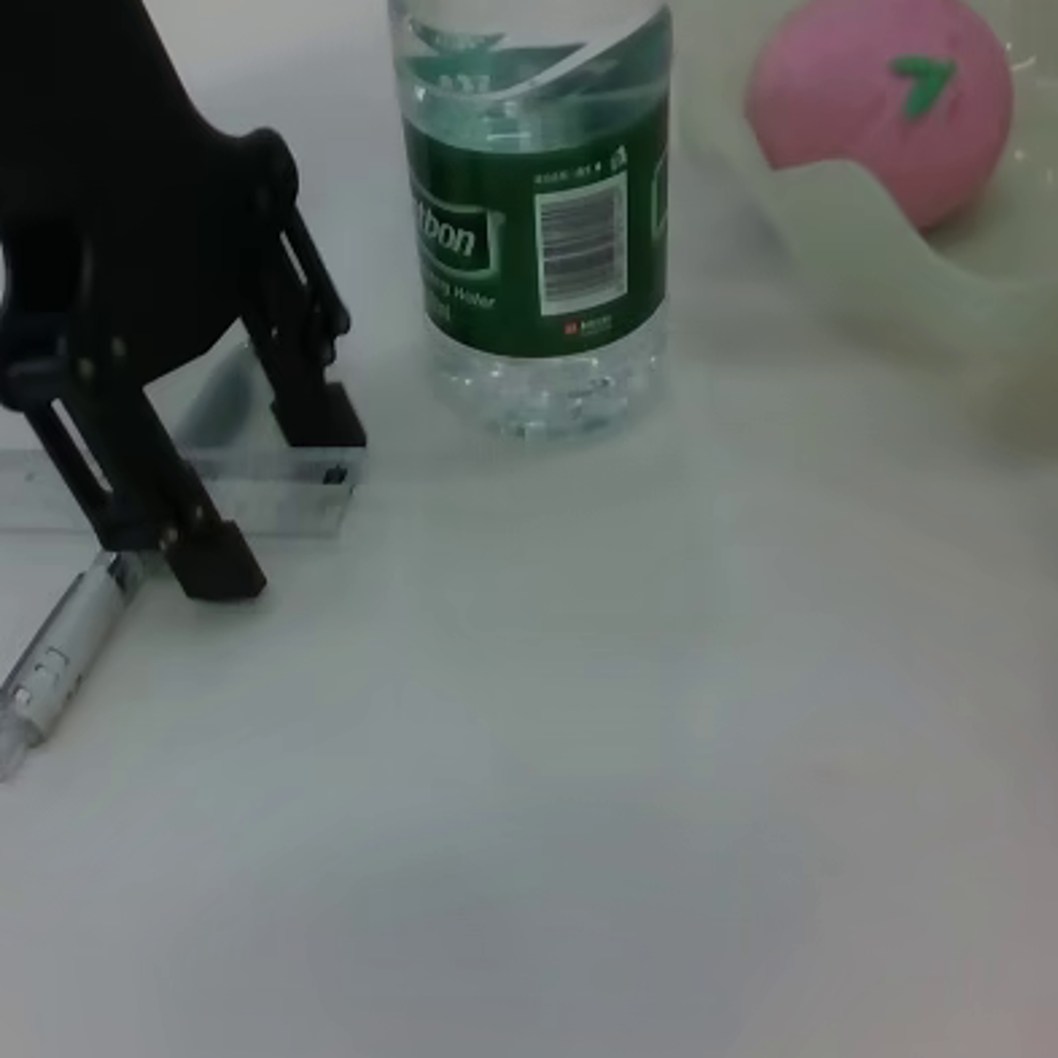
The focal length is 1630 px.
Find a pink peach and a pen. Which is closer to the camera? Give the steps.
Pink peach: at (873, 95), depth ≈ 40.9 cm
Pen: at (60, 652), depth ≈ 35.7 cm
Comparison: 35.7 < 40.9
Answer: pen
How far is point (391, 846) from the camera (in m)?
0.321
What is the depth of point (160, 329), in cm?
33.9
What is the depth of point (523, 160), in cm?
34.5
